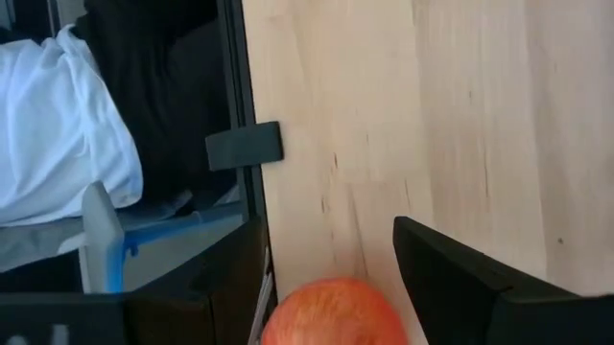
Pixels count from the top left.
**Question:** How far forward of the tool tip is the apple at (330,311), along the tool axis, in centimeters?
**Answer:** 1.2cm

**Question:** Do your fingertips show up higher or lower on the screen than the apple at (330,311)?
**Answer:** Higher

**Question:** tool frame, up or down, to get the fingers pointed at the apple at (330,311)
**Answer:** Down

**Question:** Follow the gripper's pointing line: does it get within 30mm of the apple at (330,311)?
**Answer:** No

